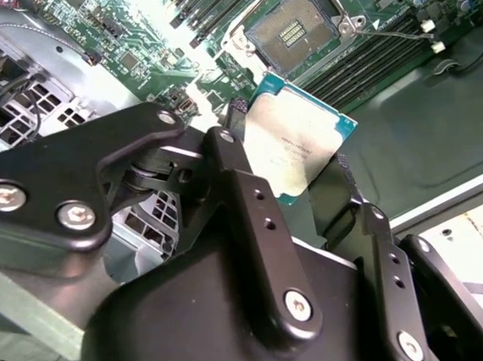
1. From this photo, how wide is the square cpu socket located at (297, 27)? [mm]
58 millimetres.
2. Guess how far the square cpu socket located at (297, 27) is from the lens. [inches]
11 inches.
